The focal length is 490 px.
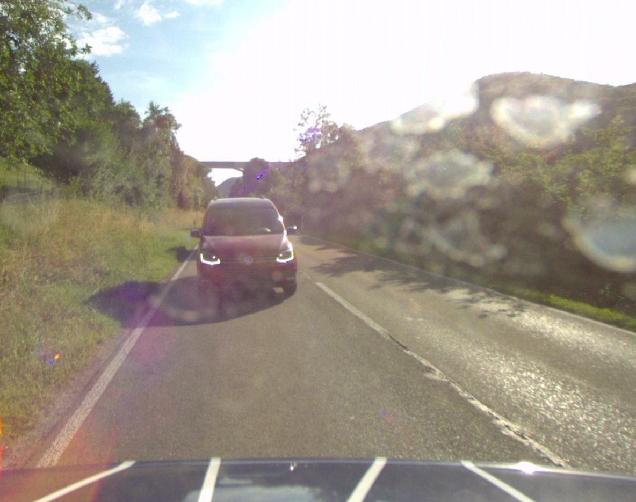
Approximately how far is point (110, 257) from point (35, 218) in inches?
175

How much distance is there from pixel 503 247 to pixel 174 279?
32.7 ft

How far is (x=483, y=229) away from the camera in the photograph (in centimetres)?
1891

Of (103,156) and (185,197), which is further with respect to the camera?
(185,197)

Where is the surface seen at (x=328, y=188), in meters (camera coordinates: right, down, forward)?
(0.38, -5.14, 40.28)

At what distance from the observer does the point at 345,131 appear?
55.6 meters

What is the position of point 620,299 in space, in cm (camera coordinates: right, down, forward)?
(651, 101, 1283)

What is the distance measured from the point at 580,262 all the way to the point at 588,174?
2.32 metres

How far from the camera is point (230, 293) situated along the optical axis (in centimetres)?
791

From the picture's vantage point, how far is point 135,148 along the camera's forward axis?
31.2m

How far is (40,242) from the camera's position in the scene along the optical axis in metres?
9.99

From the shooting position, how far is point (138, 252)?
53.6ft

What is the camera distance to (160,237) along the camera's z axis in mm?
21924

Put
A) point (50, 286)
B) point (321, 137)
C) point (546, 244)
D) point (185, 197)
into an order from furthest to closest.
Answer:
point (185, 197) > point (321, 137) > point (546, 244) > point (50, 286)

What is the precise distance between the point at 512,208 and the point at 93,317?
12099 millimetres

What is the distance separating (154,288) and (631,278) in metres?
9.45

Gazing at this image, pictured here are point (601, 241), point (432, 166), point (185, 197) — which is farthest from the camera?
point (185, 197)

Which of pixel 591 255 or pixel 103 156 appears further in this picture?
pixel 103 156

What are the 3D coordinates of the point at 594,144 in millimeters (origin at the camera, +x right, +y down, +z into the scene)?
(5862, -2410, 12193)

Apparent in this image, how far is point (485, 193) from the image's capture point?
16.3 metres

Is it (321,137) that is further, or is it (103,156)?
(321,137)

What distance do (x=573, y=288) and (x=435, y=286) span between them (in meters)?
5.22

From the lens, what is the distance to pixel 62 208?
53.8 feet
